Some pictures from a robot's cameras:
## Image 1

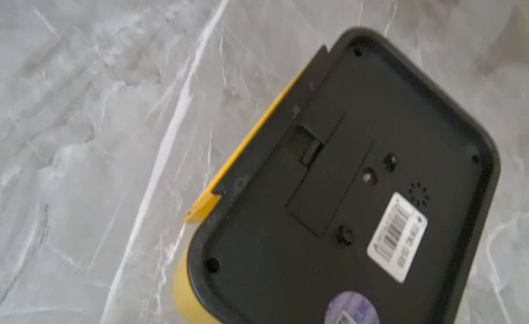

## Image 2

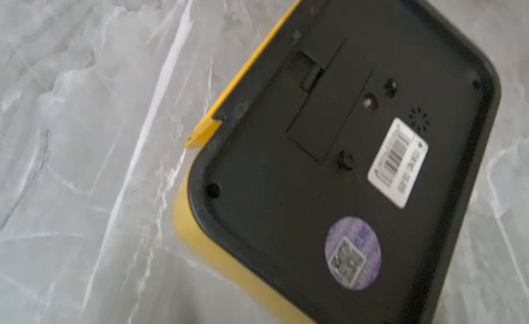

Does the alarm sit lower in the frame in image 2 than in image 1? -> no
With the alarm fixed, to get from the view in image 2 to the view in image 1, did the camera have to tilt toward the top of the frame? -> yes
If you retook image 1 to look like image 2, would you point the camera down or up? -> down
